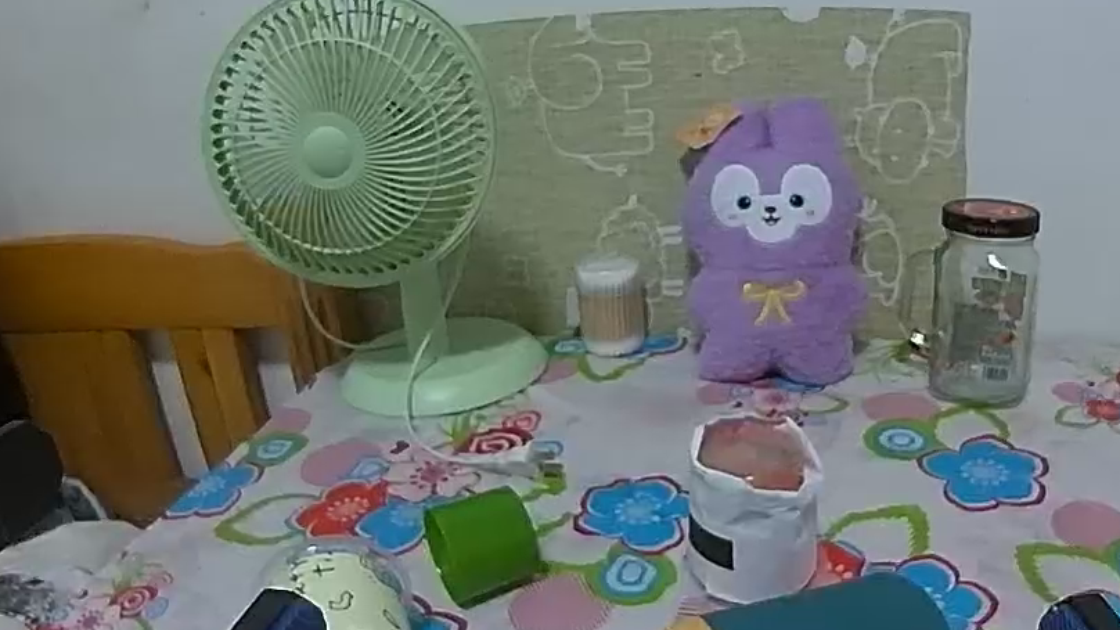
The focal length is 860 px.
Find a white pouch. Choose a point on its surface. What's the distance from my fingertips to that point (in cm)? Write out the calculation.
Where the fingertips would meet: at (687, 591), depth ≈ 12.9 cm
White pouch: at (752, 543), depth ≈ 39.5 cm
Forward = object depth - fingertip depth = 39.5 - 12.9 = 26.6 cm
Right of the fingertips ≈ 3.3 cm
Down from the fingertips ≈ 5.1 cm
Distance = √(forward² + right² + down²) = √(26.6² + 3.3² + 5.1²) = 27.3 cm
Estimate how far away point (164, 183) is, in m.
0.771
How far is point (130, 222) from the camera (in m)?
0.794
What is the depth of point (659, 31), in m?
0.675
